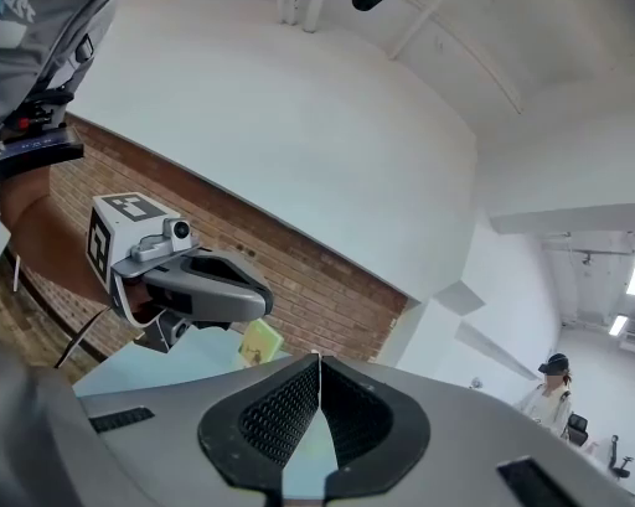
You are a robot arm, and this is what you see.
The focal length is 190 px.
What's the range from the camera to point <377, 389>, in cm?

Roughly 6.7 centimeters.

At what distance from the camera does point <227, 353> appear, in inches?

Maybe 28.5 inches.

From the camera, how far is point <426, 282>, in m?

Roughly 1.115 meters.

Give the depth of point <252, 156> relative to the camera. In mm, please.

Point <252, 156> sits about 864 millimeters away.

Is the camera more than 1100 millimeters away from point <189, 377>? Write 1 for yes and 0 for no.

0

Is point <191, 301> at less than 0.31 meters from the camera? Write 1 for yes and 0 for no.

1

